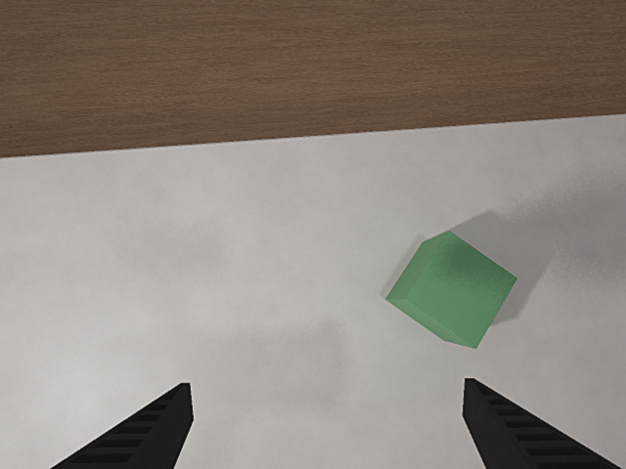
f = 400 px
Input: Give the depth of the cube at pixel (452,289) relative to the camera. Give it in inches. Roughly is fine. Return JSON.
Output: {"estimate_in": 11}
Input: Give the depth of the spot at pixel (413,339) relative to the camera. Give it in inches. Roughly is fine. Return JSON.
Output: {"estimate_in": 14}
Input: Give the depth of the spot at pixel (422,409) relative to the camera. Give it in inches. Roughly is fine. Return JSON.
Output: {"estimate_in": 13}
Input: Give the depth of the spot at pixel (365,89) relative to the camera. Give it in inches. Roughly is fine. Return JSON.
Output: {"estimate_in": 46}
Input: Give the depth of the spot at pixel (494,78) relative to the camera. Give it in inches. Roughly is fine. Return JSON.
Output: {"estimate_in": 47}
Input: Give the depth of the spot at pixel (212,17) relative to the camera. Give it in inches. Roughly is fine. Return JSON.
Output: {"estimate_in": 46}
